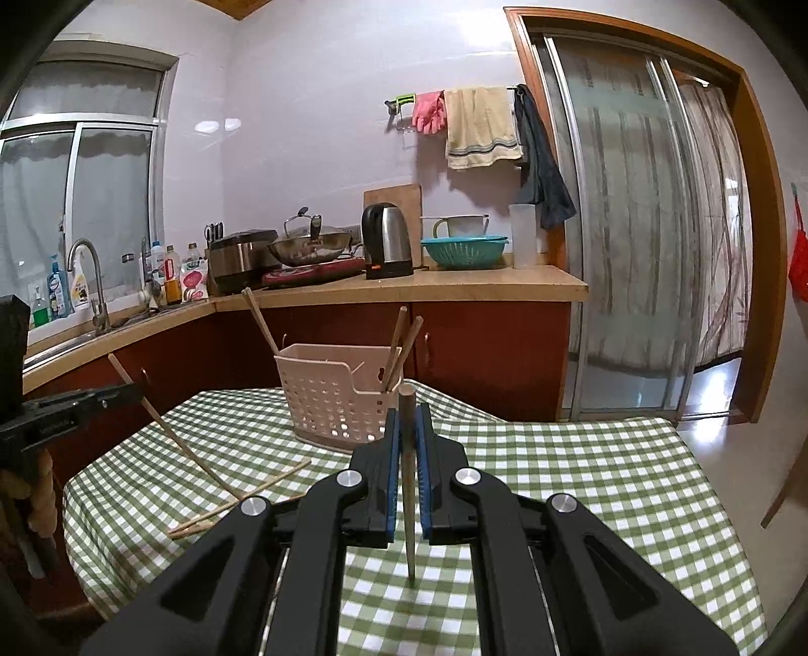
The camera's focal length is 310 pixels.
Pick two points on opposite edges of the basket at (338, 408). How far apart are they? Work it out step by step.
True size ≈ 15.6 cm
Edges: (335, 449), (339, 345)
Size in the image = √((339 − 335)² + (449 − 345)²) = 104 px
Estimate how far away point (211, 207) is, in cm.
141.5
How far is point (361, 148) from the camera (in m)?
1.185
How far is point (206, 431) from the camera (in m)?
0.486
